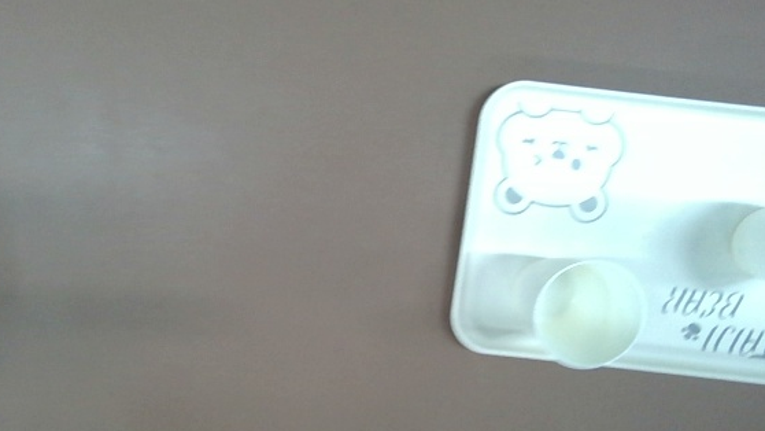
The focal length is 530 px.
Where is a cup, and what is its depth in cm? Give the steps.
Pixel: (751, 236)
Endpoints: (751, 214), (751, 275)
Apparent span = 275 - 214 = 61 px
Physical span: about 4.9 cm
Distance = focal length * physical span / apparent span = 530 * 4.9 / 61 = 42.6 cm
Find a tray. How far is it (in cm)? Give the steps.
Pixel: (651, 188)
Endpoints: (467, 213), (730, 241)
Apparent span = sqrt((730 - 467)^2 + (241 - 213)^2) = 264 px
Physical span: about 22.0 cm
Distance = focal length * physical span / apparent span = 530 * 22.0 / 264 = 44.2 cm
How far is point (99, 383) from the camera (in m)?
0.473
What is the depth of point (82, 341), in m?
0.468
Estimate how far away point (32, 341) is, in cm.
46.9
